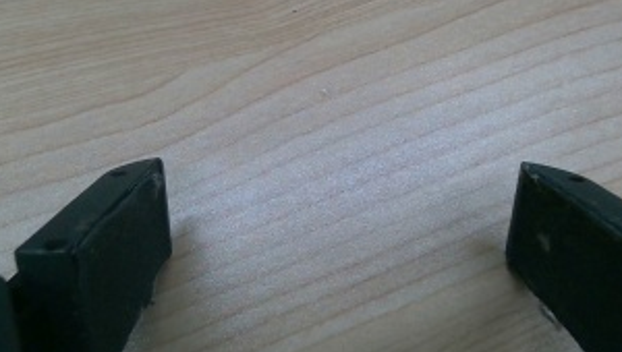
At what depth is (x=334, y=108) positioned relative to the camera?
0.129 metres

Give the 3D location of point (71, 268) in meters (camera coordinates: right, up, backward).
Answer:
(-0.033, -0.013, -0.061)

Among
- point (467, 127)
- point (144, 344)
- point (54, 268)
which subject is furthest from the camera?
point (467, 127)

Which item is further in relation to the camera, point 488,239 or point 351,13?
point 351,13

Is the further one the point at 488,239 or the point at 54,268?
the point at 488,239

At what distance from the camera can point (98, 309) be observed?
0.219 feet

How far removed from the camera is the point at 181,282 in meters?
0.108

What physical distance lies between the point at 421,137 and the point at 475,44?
0.128ft

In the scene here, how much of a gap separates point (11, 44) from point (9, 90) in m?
0.017

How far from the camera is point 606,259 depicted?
2.77 inches

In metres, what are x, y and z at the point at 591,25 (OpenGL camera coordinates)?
(0.091, 0.049, -0.146)

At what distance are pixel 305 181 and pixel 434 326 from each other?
4.7 centimetres

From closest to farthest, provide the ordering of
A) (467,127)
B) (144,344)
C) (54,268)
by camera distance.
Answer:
1. (54,268)
2. (144,344)
3. (467,127)

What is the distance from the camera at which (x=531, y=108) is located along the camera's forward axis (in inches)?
5.21

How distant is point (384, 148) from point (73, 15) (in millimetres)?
106

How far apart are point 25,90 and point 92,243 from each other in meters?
0.088

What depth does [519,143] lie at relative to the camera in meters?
0.128

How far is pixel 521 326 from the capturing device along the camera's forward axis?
10.8 cm

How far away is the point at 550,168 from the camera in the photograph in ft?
0.291

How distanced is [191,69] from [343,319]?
3.25 inches

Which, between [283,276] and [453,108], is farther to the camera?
[453,108]

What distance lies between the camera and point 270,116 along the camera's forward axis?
127mm

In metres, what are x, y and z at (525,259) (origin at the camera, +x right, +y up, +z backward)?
(0.043, -0.017, -0.091)
